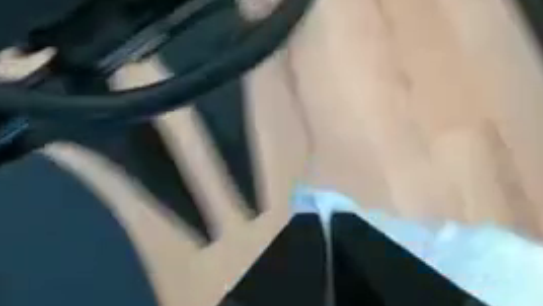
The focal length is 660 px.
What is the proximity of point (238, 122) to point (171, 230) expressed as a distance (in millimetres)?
222

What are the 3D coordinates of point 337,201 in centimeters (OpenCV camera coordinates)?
(4.5, 3.3, 45.5)

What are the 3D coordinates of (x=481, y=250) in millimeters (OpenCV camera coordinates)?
(135, 62, 430)

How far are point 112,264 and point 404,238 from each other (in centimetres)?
19.7

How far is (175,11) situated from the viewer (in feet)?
0.776

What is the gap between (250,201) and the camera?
256mm

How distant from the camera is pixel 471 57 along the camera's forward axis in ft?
1.598

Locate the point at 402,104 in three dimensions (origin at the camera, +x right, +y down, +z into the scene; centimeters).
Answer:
(9.4, -3.6, 47.7)

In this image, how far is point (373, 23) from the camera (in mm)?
504

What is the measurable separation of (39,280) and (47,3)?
303 millimetres

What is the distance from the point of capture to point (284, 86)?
0.489 meters

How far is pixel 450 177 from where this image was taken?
17.92 inches

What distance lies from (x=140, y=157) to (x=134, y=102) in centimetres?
7.7

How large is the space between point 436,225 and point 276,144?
0.123 m

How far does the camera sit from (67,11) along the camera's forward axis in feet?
0.629

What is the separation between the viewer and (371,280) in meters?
0.080

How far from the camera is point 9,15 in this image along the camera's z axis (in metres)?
0.189

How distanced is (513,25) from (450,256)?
0.188 metres
